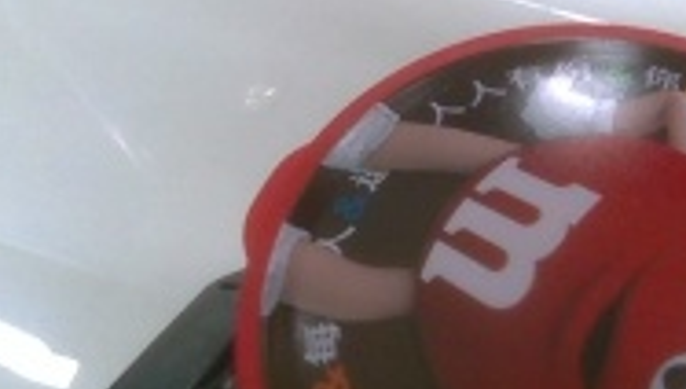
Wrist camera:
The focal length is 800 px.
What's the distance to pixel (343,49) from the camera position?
Pixel (343,49) sits 221 millimeters from the camera.
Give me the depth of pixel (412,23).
Seen from the camera, pixel (412,23) lies at a depth of 221 millimeters.
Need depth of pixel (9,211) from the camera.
The distance from the camera to pixel (9,211) is 210 millimeters.
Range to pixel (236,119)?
The estimated depth of pixel (236,119) from the camera is 216 millimeters.
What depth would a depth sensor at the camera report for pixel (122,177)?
In camera coordinates, pixel (122,177) has a depth of 211 millimeters.
